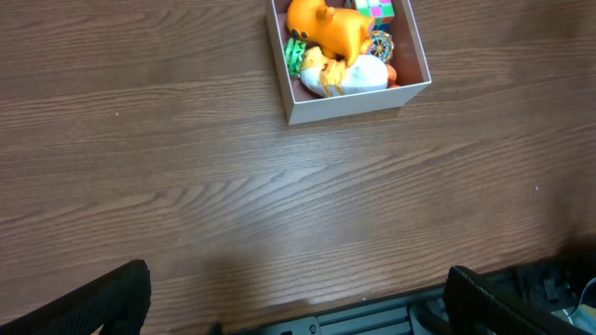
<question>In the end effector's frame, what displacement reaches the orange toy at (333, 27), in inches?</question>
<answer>I'd say 2 inches to the right, 3 inches up and 15 inches forward.</answer>
